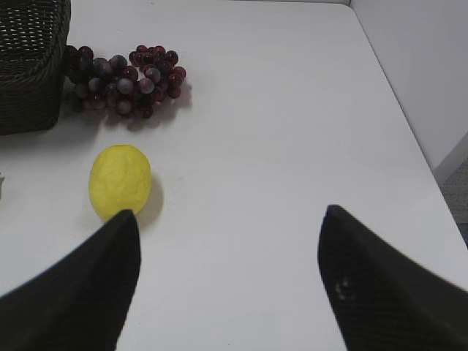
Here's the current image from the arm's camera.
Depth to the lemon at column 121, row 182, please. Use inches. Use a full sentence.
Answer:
The picture puts the lemon at column 121, row 182 at a depth of 13.7 inches.
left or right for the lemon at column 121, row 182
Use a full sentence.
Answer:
Relative to my fingers, the lemon at column 121, row 182 is on my left.
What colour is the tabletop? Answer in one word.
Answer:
White
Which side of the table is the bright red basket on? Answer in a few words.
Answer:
The basket is dark, on the left.
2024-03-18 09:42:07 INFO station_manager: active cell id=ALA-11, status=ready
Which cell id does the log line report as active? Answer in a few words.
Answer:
ALA-11
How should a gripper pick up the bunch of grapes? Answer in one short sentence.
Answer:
Grip the bunch gently so that the grapes aren't squashed or pulled loose.
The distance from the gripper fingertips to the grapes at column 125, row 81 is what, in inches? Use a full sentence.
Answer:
The distance from the fingertips to the grapes at column 125, row 81 is 13.9 inches.
